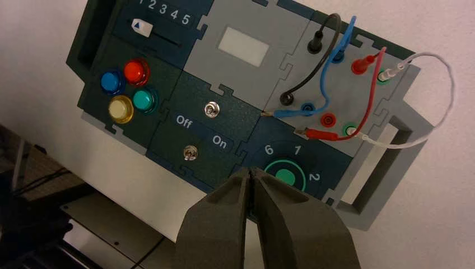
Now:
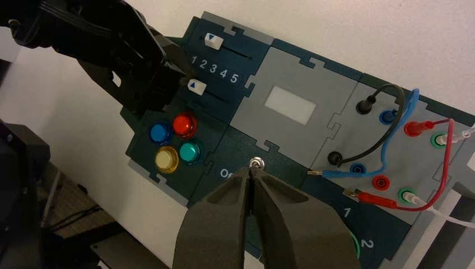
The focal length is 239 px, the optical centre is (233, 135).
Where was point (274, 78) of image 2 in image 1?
[227, 19]
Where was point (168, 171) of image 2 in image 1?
[124, 121]
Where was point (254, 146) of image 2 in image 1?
[208, 91]
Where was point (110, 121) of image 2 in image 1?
[62, 76]
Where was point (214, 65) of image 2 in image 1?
[164, 5]
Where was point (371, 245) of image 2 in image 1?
[318, 177]
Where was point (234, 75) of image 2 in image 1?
[186, 16]
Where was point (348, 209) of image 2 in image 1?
[299, 147]
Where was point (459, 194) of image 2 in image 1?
[396, 128]
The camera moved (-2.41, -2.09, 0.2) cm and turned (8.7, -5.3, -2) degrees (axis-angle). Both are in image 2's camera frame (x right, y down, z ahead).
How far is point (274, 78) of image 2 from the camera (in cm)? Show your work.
In image 1: (227, 19)
Lens distortion: small
Corrected for the turn = (227, 19) rotated by (-8.7, 5.3, 2) degrees = (252, 61)
Disparity in x = 252 - 274 = -22 px
Pixels from centre = 252 - 233 = 19 px
Depth = (focal length * move right - pixels from centre * move ahead) / disparity = (239 * (-2.41) - 19 * 0.2) / (-22) = (-575.99 - 3.8) / (-22) = -579.79 / (-22) = 26.4 cm
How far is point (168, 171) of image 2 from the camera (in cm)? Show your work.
In image 1: (124, 121)
Lens distortion: small
Corrected for the turn = (124, 121) rotated by (-8.7, 5.3, 2) degrees = (149, 154)
Disparity in x = 149 - 168 = -19 px
Pixels from centre = 149 - 233 = -84 px
Depth = (focal length * move right - pixels from centre * move ahead) / disparity = (239 * (-2.41) - (-84) * 0.2) / (-19) = (-575.99 - (-16.8)) / (-19) = -559.19 / (-19) = 29.4 cm
